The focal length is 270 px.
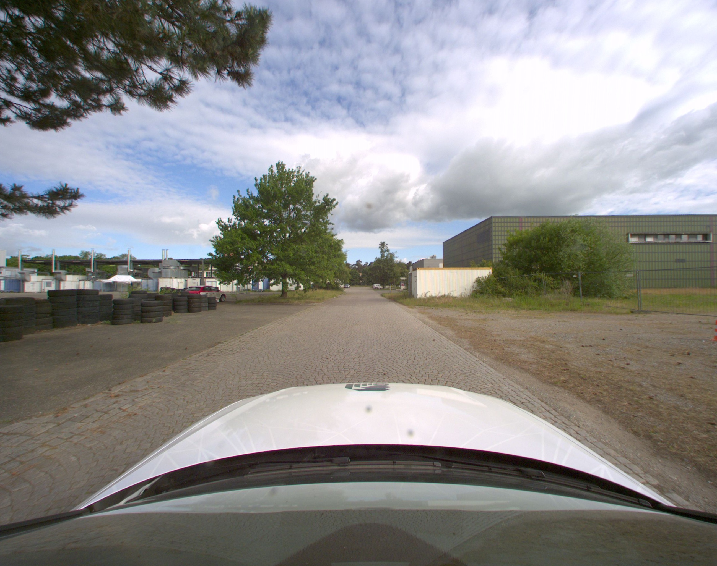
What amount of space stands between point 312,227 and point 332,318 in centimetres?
1158

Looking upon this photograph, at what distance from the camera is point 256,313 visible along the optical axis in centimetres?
1475

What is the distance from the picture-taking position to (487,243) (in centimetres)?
3759

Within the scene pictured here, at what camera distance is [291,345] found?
6.90m

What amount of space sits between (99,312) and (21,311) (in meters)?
3.24

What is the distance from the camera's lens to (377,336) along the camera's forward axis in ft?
25.6

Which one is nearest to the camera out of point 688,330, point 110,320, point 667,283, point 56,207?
point 56,207

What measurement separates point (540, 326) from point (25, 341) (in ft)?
50.3

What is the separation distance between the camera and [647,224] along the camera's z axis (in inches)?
1409

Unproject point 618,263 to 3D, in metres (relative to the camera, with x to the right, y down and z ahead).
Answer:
(19.17, -1.33, 20.17)

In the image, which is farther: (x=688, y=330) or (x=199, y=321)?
(x=199, y=321)

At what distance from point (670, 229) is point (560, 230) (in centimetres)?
2894

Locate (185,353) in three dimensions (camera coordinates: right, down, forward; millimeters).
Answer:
(-4007, 1604, 6025)

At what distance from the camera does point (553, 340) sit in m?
7.14

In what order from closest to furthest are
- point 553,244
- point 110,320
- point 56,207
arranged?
point 56,207
point 110,320
point 553,244

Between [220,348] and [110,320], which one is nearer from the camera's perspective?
[220,348]

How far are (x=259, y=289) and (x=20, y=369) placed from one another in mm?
53785

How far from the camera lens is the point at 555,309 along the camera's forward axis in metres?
14.1

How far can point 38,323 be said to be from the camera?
27.9 feet

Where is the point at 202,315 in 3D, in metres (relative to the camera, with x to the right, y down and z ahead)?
(-8.42, 1.74, 13.99)

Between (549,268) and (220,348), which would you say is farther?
(549,268)

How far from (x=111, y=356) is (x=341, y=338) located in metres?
5.16

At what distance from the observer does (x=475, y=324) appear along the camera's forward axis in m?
10.1
